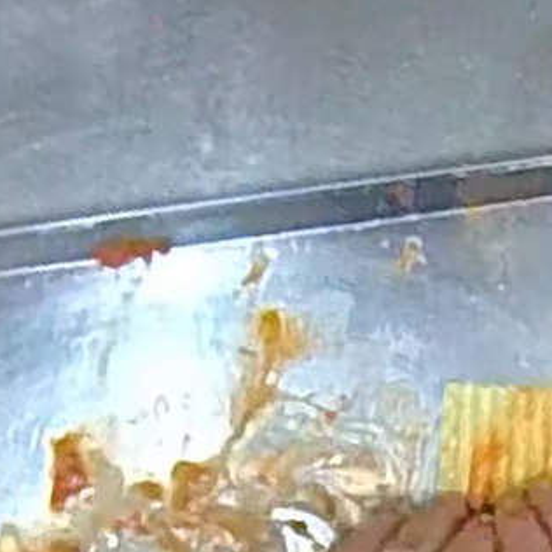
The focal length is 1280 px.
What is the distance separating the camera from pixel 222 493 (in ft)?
1.897

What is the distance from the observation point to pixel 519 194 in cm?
58.1

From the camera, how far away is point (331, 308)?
1.919 feet

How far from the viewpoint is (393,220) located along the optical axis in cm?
58.9

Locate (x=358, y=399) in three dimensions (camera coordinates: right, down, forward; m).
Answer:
(0.038, 0.056, 0.578)

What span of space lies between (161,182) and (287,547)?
0.585ft

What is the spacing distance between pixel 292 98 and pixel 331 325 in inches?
4.27

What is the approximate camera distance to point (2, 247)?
1.982 ft

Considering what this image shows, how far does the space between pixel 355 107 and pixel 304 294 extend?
0.091 metres

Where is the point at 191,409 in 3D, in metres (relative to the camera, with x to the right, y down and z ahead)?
(-0.038, 0.061, 0.584)

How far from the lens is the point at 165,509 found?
0.578 meters

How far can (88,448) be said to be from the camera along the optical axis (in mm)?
583

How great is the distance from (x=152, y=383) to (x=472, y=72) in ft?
0.673

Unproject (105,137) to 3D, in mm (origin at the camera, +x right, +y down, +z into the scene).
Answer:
(-79, -64, 609)

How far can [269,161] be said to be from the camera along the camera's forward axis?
1.969 feet

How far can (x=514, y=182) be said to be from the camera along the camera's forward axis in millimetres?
581

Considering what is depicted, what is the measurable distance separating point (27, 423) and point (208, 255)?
0.368 feet

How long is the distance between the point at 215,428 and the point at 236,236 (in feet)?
0.294
